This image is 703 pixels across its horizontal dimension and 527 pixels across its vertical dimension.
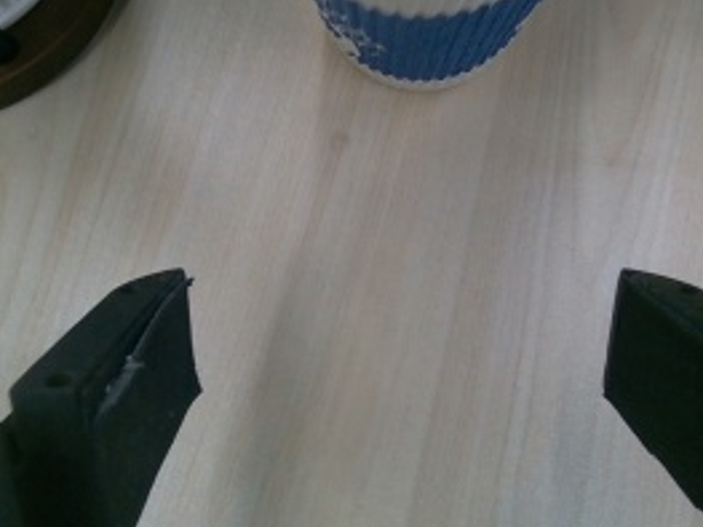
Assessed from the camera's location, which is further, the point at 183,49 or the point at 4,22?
the point at 183,49

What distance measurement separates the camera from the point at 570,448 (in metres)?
0.157

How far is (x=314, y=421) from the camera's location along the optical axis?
151 mm

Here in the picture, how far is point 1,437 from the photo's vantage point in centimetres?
6.3

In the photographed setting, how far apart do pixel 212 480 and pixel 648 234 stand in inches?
5.57

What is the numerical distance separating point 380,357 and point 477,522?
0.162 ft

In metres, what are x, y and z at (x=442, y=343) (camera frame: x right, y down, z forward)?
(0.025, 0.022, 0.159)

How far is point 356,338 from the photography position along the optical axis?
0.157 meters

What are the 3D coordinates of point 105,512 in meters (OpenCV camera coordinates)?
(-0.029, 0.029, 0.067)

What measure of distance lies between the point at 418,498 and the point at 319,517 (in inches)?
1.02

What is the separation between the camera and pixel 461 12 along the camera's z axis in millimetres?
120

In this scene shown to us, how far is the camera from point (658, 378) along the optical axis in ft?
0.276

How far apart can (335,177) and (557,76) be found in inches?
3.08

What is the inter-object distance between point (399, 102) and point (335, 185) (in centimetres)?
3.3

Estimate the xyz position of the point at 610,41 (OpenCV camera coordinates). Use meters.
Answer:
(0.083, -0.071, 0.187)

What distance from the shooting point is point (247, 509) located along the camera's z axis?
5.72 inches

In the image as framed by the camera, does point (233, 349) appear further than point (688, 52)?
No

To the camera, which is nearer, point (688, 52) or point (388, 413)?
point (388, 413)

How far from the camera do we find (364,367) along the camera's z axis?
0.156 meters

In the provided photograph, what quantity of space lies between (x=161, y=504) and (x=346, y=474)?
0.047 metres

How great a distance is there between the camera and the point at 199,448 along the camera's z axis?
147mm
